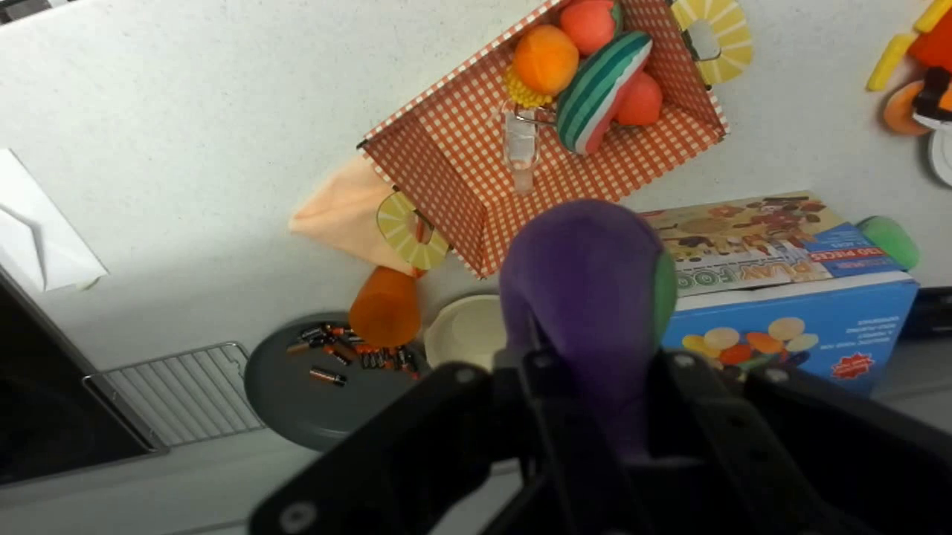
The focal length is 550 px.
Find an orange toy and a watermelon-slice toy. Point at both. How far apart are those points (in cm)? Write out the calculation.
Orange toy: at (546, 60), depth ≈ 45.5 cm
Watermelon-slice toy: at (599, 89), depth ≈ 46.0 cm
Gap in the image plane ≈ 5.1 cm
Depth gap = 46.0 − 45.5 = 0.5 cm
Distance = √(gap in the image plane² + depth gap²) = √(5.1² + 0.5²) = 5.1 cm
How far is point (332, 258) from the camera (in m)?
0.652
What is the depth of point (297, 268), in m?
0.660
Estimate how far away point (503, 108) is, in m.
0.544
